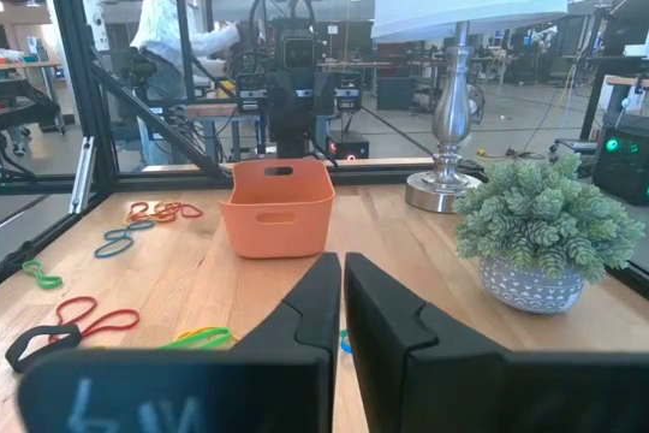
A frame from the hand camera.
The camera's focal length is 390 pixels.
1. Measure the gap from the fingertips to the orange bin at 277,209. I need it in cm.
34.7 centimetres
